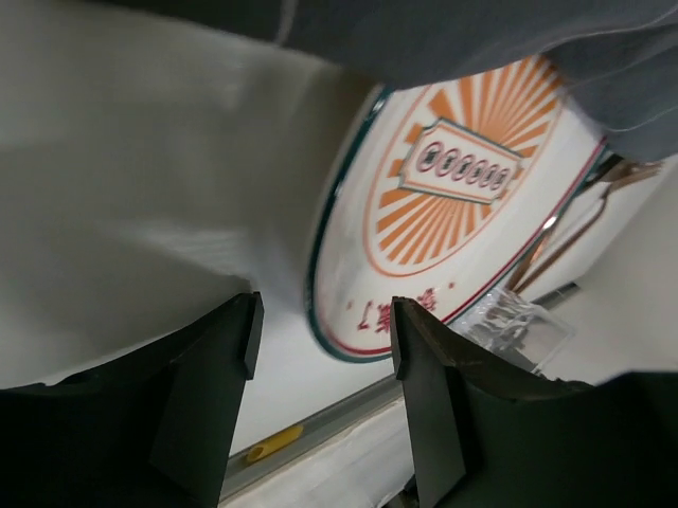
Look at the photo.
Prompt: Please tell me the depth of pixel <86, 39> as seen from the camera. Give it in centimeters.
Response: Looks like 7.3cm.

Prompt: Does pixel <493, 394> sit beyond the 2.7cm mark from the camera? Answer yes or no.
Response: yes

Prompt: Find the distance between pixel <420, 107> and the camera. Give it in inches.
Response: About 5.3in from the camera.

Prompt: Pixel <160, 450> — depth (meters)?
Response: Maybe 0.076m.

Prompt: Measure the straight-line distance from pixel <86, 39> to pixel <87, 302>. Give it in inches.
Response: It's about 2.6in.

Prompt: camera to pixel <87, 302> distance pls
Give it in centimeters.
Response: The depth is 10.8cm.

